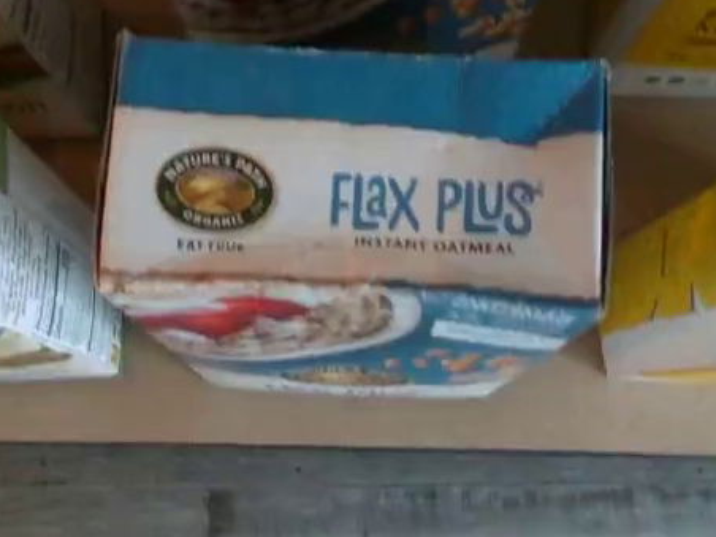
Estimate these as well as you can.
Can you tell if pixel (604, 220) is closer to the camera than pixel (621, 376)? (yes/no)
yes

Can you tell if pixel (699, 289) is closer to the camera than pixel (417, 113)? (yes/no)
no

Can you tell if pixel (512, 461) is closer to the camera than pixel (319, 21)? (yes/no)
no

